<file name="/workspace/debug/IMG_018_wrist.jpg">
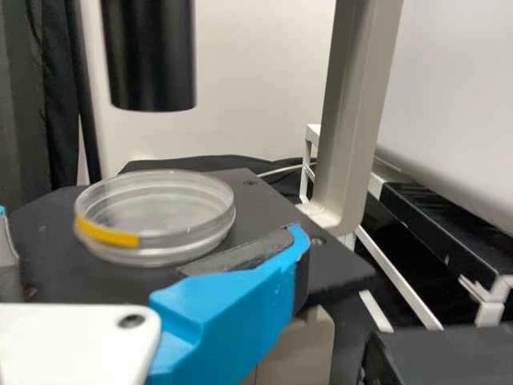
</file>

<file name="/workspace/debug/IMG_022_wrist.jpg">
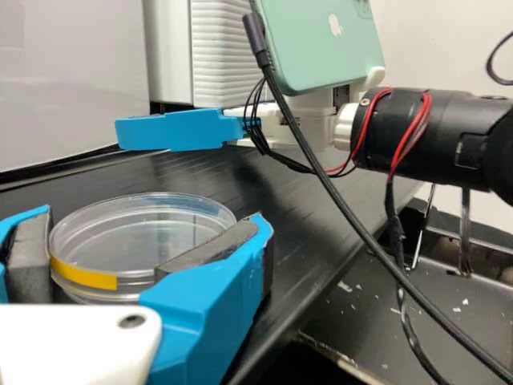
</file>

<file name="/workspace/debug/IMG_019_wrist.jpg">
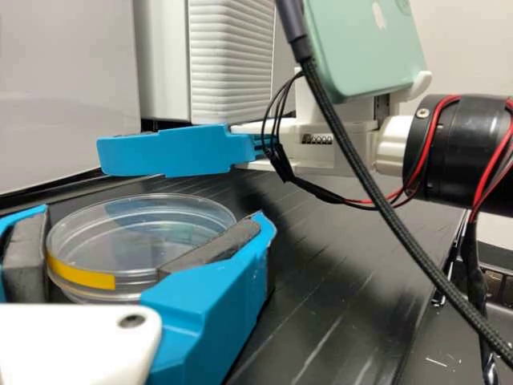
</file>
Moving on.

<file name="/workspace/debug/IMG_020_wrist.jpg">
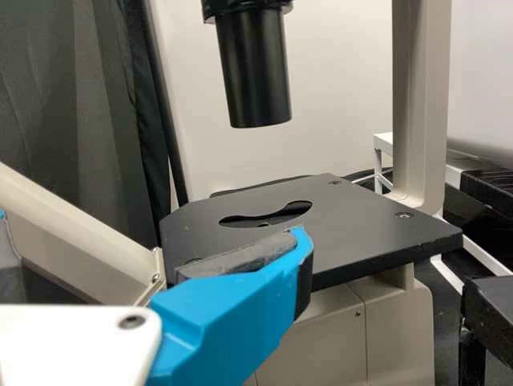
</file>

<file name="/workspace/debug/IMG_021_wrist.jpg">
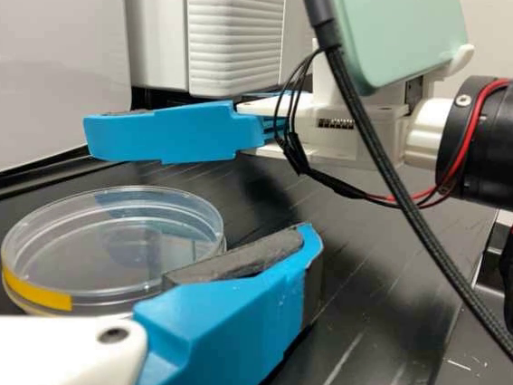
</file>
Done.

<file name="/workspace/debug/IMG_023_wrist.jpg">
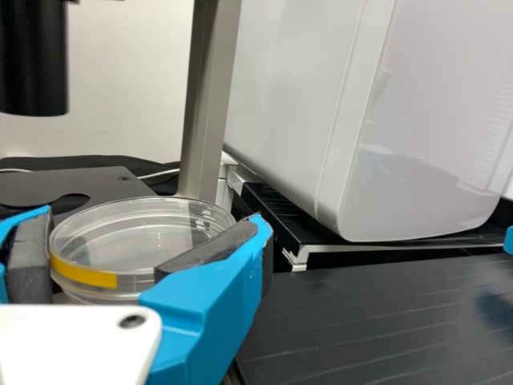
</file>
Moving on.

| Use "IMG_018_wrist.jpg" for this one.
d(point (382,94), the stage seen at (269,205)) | 4.1 inches |
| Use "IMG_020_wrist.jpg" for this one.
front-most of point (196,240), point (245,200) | Point (196,240) |
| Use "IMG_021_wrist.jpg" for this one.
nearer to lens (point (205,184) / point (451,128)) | Point (451,128) |
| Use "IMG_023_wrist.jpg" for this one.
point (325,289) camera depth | 10.5 inches |
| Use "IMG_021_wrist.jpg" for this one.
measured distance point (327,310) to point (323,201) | 4.7 inches |
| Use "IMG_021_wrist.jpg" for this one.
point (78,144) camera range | 13.5 inches |
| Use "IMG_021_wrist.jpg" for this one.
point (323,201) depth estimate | 11.2 inches |
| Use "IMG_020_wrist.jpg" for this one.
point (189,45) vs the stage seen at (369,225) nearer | The stage seen at (369,225) |
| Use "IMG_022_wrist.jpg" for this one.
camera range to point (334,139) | 10.2 inches |
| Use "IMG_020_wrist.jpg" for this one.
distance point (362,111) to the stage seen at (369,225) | 25.1 inches |
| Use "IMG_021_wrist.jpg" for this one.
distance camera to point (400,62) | 6.0 inches |
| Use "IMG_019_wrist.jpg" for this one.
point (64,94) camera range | 12.1 inches |
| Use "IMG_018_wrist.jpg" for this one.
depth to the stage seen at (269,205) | 10.1 inches |
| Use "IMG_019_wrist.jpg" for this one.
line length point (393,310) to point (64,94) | 11.7 inches |
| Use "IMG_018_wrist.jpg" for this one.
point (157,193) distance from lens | 9.7 inches |
